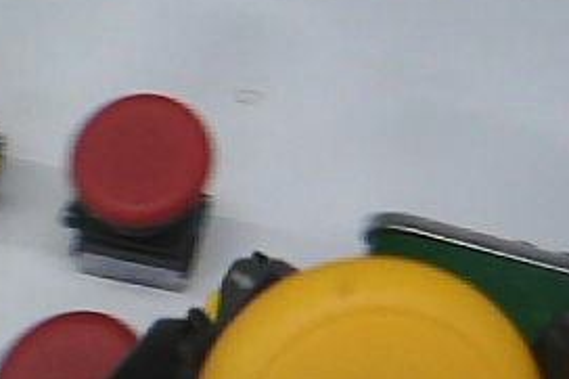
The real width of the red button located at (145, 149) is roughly 3.5 cm.
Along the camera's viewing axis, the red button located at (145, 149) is 27.4 cm out.
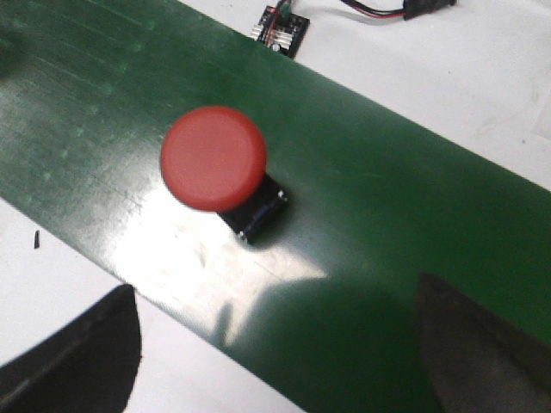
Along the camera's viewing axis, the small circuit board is 30.3 cm out.
